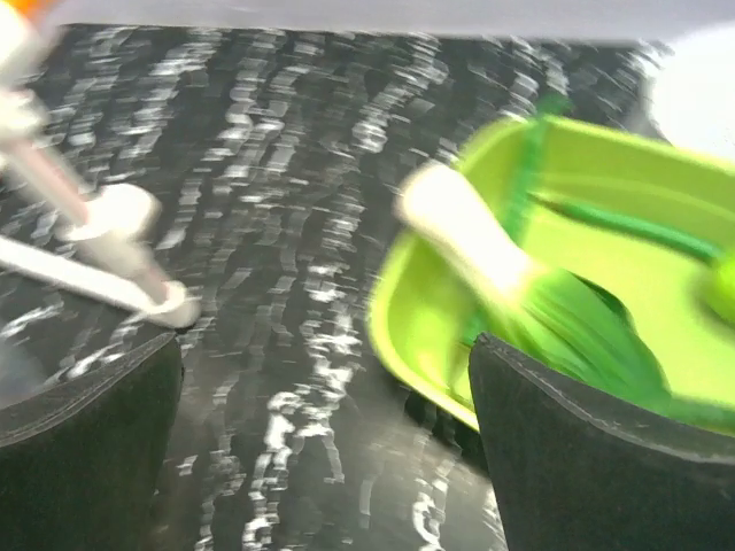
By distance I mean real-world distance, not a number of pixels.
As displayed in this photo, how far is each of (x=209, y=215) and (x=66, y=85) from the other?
0.376m

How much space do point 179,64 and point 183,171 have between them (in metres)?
0.207

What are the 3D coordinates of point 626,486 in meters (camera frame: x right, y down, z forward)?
(0.037, 0.030, 0.073)

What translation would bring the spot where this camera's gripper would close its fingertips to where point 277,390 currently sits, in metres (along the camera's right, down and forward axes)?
(-0.069, 0.084, 0.295)

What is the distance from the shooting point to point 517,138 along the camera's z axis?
45.5cm

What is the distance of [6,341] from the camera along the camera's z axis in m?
0.503

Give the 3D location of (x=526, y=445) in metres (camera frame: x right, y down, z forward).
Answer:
(0.034, 0.036, 0.108)

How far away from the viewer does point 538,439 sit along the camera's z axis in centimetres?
10.3

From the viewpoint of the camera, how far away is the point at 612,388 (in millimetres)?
362

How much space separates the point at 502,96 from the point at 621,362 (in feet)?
1.127

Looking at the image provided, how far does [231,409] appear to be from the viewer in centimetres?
44.0

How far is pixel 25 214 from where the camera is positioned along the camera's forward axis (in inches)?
23.26

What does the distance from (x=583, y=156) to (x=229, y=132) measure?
404mm

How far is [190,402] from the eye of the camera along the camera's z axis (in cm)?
44.7

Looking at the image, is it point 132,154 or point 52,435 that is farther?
point 132,154

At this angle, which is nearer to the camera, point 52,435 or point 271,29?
point 52,435

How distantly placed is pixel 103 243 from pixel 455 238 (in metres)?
0.253

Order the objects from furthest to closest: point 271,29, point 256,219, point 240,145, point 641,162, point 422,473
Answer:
point 271,29
point 240,145
point 256,219
point 641,162
point 422,473

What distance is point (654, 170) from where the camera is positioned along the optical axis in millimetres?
435

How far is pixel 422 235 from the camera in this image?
386mm

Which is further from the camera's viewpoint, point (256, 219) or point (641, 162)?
point (256, 219)

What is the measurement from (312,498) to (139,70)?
635 millimetres

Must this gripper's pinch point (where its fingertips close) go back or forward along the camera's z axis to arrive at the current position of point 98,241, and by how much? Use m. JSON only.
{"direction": "forward", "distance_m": 0.189}

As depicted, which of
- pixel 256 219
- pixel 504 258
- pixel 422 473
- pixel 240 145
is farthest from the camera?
pixel 240 145

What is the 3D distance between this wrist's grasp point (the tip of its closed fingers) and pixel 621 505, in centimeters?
9.0

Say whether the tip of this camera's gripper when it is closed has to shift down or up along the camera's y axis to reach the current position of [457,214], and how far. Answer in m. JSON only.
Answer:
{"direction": "up", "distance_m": 0.065}

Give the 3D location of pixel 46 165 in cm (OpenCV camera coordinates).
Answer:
(-19.2, -6.6, 28.3)
